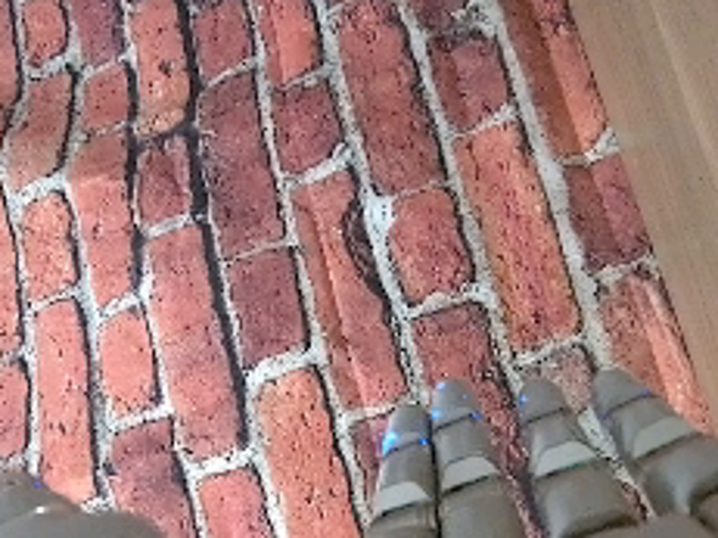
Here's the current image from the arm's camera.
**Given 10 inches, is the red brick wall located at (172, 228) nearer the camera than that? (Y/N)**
N

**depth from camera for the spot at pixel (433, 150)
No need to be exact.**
23 inches

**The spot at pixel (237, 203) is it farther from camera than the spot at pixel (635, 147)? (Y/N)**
Y

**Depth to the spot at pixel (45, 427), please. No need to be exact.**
24 inches

